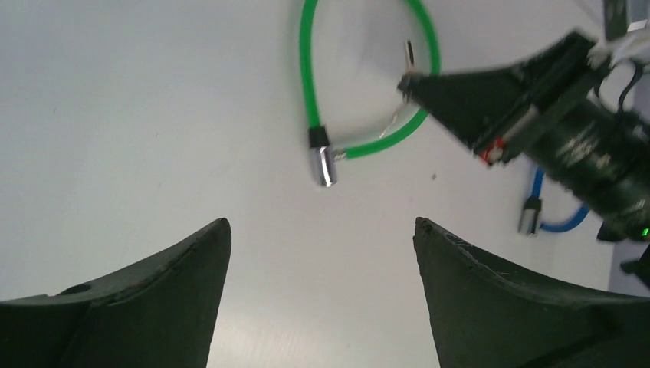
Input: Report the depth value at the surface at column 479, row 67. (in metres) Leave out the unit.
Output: 0.462
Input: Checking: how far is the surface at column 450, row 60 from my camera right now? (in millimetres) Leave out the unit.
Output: 433
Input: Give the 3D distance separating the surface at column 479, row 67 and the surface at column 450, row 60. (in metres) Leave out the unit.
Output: 0.059
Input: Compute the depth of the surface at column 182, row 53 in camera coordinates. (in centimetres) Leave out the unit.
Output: 27.6
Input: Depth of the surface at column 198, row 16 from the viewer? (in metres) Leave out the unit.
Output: 0.282
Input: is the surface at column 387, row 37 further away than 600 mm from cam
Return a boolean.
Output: false
